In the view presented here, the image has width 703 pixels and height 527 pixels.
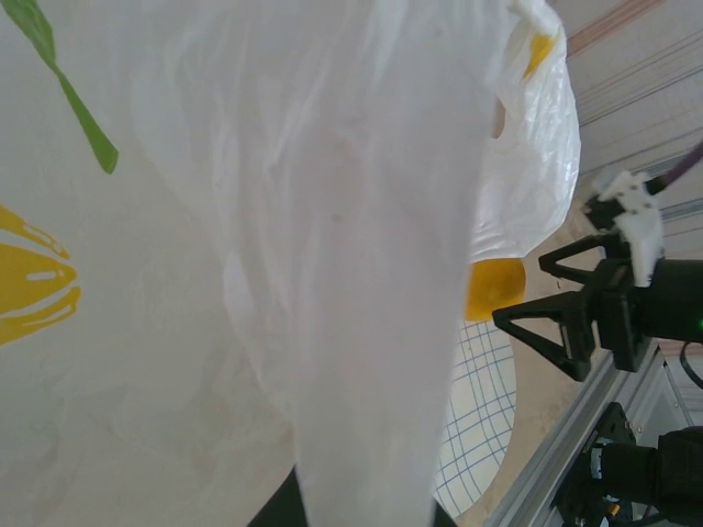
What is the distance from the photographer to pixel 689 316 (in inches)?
10.85

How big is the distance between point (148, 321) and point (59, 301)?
0.052 metres

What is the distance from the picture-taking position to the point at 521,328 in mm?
328

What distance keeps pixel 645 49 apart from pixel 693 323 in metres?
0.496

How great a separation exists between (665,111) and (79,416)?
0.763 meters

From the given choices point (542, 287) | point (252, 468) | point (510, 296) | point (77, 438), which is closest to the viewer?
point (77, 438)

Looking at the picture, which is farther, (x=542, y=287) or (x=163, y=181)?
(x=542, y=287)

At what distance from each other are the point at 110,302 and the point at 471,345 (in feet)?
1.094

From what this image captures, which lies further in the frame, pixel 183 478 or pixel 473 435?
pixel 473 435

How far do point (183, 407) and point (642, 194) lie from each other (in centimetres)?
34.5

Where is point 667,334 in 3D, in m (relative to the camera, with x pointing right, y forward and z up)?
(0.218, 0.288, -0.050)

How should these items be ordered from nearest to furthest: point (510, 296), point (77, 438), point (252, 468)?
point (77, 438), point (252, 468), point (510, 296)

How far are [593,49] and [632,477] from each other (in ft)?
1.907

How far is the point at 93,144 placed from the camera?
0.923 feet

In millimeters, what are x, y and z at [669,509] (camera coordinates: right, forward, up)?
(352, 464, -272)

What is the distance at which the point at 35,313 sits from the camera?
0.802ft

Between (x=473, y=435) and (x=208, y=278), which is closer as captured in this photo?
(x=208, y=278)

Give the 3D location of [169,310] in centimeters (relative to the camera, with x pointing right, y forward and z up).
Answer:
(-12.1, 29.0, -3.4)

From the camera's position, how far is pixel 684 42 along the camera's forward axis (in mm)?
559

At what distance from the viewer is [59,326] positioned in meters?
0.250

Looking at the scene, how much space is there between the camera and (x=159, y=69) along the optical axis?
11.96 inches

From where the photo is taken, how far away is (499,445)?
43.0 cm

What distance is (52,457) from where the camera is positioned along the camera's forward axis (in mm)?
234
